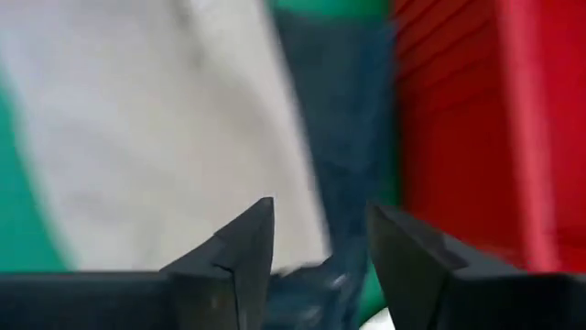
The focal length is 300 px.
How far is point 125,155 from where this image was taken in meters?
0.285

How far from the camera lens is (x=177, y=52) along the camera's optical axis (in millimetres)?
294

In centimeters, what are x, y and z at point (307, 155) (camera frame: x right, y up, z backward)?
(1.3, 1.1, -29.6)

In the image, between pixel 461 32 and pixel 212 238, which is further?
pixel 461 32

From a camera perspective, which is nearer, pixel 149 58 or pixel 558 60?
pixel 149 58

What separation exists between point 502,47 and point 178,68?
0.961 feet

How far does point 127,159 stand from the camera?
0.936 feet

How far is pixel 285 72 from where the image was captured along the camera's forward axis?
0.302 meters

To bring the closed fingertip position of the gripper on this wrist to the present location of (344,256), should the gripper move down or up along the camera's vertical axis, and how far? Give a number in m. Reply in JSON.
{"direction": "down", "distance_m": 0.068}

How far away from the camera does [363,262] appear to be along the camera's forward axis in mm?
291

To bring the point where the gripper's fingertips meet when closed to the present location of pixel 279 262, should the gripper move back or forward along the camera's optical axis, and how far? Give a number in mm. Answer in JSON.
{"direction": "forward", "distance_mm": 172}

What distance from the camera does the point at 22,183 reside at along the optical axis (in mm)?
279

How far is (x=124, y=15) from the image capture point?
28.8cm

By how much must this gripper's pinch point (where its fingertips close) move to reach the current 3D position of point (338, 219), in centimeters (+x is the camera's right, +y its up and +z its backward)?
(3.3, -3.4, -18.2)

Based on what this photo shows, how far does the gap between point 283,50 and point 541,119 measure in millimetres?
449

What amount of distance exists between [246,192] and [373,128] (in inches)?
5.72

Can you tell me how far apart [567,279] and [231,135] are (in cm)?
27.8

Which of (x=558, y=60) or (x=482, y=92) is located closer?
(x=482, y=92)

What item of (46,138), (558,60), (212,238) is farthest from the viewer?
(558,60)

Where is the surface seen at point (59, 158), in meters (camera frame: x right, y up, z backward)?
(-0.222, 0.008, -0.278)

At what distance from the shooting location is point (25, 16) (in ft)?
0.872

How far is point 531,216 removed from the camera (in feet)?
0.742

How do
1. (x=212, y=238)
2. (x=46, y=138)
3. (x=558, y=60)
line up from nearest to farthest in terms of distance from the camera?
(x=212, y=238)
(x=46, y=138)
(x=558, y=60)

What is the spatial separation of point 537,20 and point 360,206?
1.594ft

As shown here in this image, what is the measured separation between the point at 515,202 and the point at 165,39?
13.70 inches

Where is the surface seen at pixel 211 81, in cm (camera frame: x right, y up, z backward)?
(-8.1, 8.4, -29.6)

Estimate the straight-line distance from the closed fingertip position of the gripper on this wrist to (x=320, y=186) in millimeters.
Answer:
186
